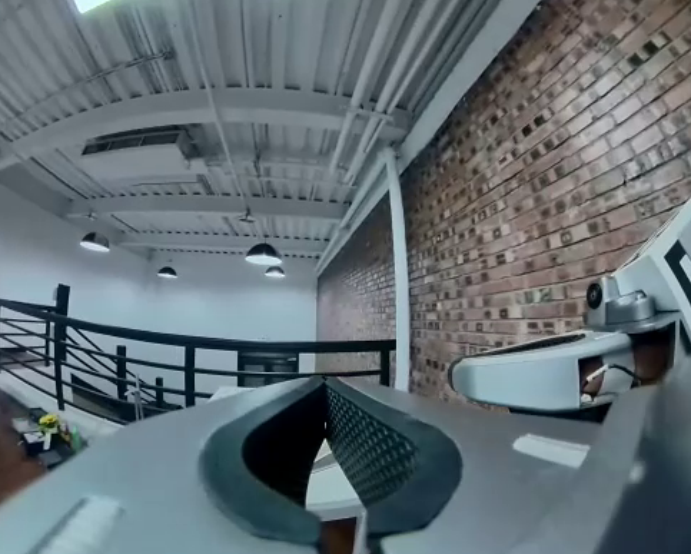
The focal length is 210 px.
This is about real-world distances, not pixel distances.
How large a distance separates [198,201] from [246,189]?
831 mm

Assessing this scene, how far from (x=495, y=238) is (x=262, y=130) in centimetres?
227.5

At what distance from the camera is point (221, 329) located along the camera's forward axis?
4728 mm

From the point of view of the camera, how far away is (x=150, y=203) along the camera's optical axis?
2616 millimetres

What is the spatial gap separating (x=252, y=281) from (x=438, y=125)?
5.031 meters

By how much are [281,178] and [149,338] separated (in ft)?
7.494

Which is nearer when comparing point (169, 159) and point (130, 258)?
point (169, 159)

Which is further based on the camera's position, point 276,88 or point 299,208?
point 299,208

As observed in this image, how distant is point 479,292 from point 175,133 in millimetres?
2781

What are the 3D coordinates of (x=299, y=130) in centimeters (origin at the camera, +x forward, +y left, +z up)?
(195.3, 44.8, 151.7)

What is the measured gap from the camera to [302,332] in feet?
17.329

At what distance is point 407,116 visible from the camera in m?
1.712

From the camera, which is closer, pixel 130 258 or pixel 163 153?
pixel 163 153

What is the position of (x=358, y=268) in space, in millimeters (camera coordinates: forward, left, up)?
(2916, -175, 116)

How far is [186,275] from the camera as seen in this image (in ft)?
15.299

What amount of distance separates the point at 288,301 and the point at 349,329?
104.21 inches

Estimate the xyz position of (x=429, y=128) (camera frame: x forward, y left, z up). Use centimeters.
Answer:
(135.1, -63.0, 107.1)

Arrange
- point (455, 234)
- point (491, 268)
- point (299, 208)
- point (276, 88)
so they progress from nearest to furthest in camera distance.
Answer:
point (491, 268)
point (455, 234)
point (276, 88)
point (299, 208)

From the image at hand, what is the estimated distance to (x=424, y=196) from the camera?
1.477m

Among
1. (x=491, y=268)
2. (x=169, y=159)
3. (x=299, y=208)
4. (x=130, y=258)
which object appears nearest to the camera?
(x=491, y=268)

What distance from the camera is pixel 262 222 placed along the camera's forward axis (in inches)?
156.50

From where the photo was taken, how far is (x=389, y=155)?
1.636 m

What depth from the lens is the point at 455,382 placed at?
114 millimetres
